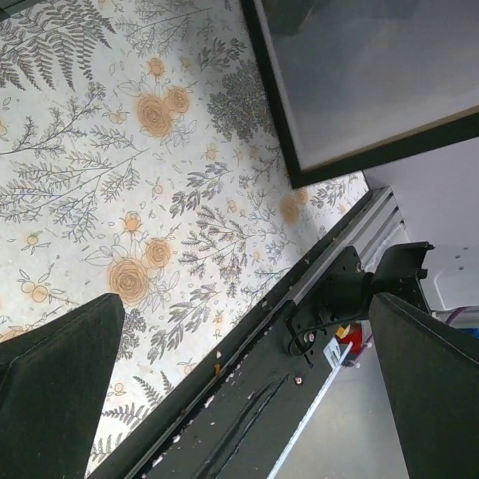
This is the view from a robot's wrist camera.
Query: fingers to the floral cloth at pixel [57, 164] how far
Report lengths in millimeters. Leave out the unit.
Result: 272
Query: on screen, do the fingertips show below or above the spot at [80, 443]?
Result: above
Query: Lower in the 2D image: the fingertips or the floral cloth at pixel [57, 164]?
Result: the fingertips
